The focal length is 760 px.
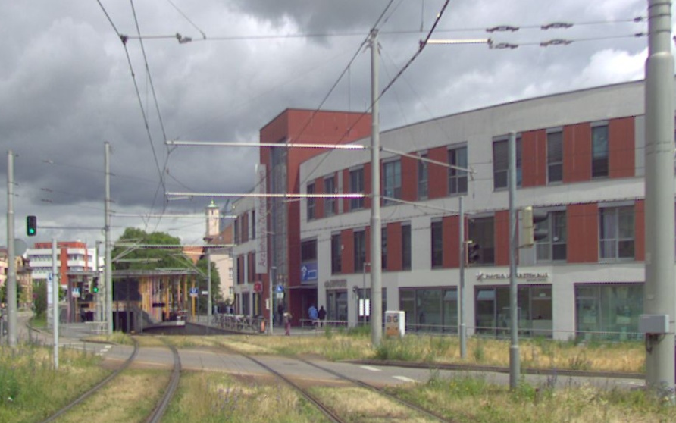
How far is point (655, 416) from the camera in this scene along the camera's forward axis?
10357mm

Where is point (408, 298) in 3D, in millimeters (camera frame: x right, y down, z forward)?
(4135, 5123, 46366)

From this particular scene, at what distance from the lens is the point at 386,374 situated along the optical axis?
2067cm

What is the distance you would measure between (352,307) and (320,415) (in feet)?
125

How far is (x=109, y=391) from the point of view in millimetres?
15689

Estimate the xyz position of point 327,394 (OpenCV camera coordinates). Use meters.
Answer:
(-0.23, 3.74, 15.74)

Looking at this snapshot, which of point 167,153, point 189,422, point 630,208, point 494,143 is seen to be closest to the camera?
point 189,422

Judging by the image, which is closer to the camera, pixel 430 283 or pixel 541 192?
pixel 541 192

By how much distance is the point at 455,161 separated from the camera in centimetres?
4576

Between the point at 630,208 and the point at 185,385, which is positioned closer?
the point at 185,385

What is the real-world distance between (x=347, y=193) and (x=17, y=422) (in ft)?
138

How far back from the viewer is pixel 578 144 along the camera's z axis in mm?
40733

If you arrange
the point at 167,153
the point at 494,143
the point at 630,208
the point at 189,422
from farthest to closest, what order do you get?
the point at 494,143, the point at 630,208, the point at 167,153, the point at 189,422

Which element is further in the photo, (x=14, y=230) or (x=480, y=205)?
(x=480, y=205)

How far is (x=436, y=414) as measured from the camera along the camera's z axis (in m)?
12.1

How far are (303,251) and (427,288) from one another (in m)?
14.9

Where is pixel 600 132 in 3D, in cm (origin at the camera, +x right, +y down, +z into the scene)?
(1280, -367, 4029)

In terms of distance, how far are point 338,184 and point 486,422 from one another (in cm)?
4220

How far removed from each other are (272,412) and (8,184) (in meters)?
17.8

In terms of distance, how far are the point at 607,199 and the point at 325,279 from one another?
66.9 feet

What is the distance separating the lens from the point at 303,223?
190ft

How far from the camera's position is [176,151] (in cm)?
2388

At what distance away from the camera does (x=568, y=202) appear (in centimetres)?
4066
